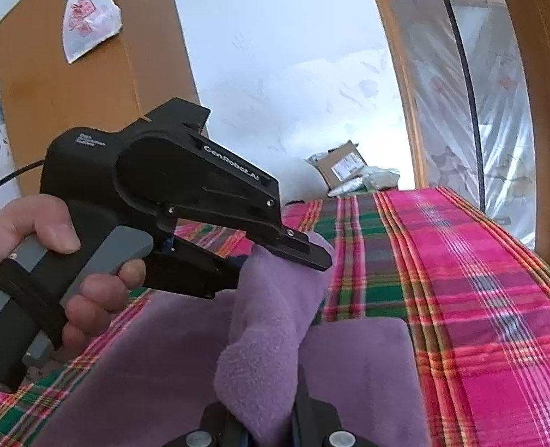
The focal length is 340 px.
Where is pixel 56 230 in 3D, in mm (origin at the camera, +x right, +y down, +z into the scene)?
(-99, -1, 129)

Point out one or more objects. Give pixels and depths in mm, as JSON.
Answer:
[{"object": "purple fleece garment", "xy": [361, 367], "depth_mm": 192}, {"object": "plaid bedspread", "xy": [518, 339], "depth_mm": 193}, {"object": "wooden wardrobe", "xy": [93, 84], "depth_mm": 1079}]

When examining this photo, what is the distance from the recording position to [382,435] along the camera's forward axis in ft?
0.455

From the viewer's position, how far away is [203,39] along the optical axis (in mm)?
1512

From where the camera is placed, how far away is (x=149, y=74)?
1173 millimetres

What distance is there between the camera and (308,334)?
0.774ft

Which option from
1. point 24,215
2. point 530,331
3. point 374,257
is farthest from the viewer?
point 374,257

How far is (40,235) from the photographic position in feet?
0.415

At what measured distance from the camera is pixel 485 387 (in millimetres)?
162

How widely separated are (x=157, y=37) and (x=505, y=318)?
5.065 feet

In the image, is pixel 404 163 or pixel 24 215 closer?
pixel 24 215

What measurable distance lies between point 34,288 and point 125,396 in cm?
10.2

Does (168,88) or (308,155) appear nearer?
(168,88)

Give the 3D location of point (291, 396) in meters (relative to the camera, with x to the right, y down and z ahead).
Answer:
(0.005, 0.050, 0.088)

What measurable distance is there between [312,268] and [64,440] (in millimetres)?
198

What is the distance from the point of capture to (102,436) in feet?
0.455

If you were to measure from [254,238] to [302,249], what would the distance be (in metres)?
0.035

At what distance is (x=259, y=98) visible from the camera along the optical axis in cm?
156.4
